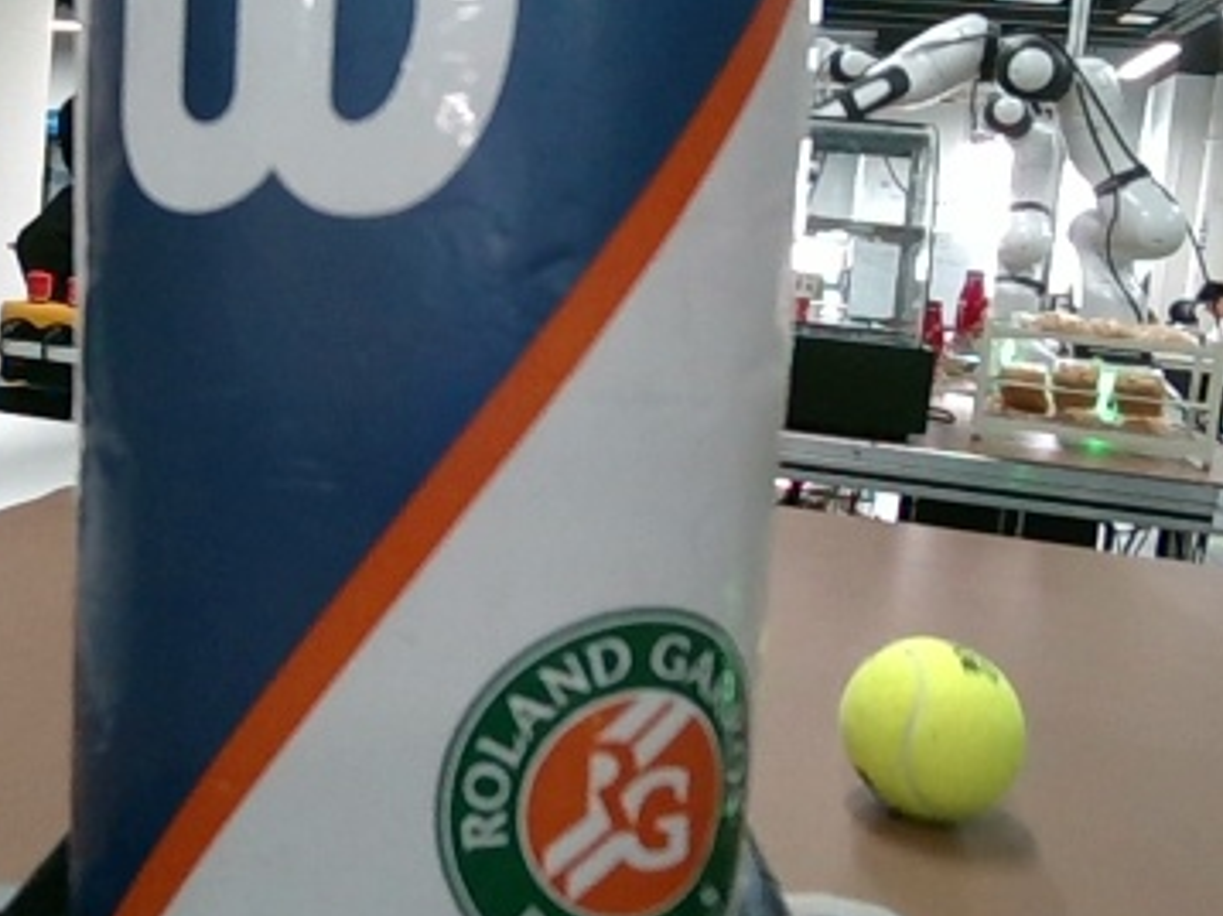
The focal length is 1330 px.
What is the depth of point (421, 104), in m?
0.095
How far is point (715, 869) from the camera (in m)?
0.110
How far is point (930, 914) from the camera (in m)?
0.423
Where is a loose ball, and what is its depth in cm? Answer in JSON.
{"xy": [930, 722], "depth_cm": 48.0}
